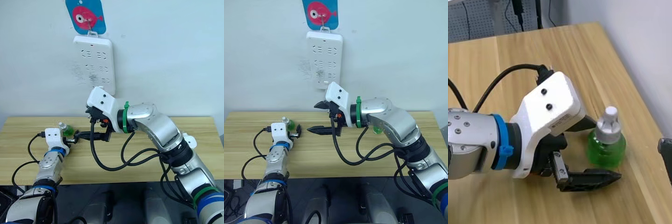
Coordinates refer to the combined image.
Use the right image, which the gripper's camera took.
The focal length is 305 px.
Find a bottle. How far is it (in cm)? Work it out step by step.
Position in the image: (607, 143)
Edge pixels: (588, 137), (624, 137)
Apparent size = 624 − 588 = 36 px
Actual size ≈ 3.8 cm
Distance = focal length × actual size / apparent size = 305 × 3.8 / 36 = 32.2 cm
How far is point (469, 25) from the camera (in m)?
1.184
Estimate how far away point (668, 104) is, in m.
0.410
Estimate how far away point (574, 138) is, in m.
0.379
